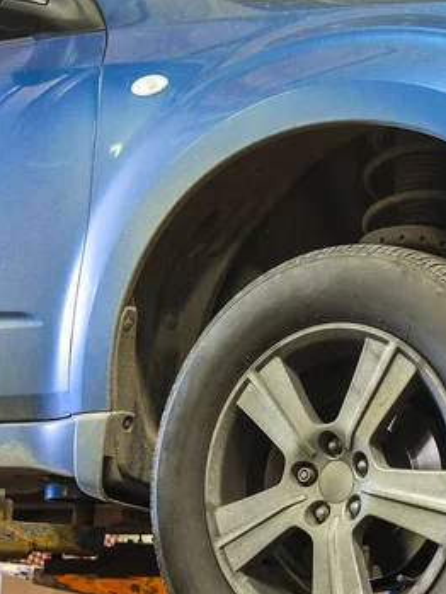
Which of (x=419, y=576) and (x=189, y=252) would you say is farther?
(x=189, y=252)

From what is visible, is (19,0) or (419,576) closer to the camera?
(419,576)

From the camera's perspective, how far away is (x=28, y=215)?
2018 mm

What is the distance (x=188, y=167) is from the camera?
1.86 meters

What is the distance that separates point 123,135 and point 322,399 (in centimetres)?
52

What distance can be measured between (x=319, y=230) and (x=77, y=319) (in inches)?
19.3

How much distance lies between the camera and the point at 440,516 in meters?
1.56

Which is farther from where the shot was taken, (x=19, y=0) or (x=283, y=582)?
(x=19, y=0)

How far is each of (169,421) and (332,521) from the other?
0.96 ft

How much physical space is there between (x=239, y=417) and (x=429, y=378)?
0.30 metres

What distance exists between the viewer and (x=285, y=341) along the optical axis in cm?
173

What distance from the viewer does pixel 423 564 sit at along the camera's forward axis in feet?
5.86

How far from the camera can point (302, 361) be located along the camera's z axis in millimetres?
1765

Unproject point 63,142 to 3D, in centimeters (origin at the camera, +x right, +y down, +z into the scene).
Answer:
(-26, -25, 202)

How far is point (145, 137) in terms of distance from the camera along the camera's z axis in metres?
1.94

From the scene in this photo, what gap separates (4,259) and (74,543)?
607 millimetres

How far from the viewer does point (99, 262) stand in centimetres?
192

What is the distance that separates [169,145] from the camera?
1.90 m

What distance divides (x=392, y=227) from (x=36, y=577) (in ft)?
7.13

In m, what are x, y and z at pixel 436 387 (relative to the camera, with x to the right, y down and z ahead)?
(0.27, 0.11, 1.59)

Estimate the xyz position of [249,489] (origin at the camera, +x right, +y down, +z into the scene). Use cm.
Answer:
(4, 28, 181)
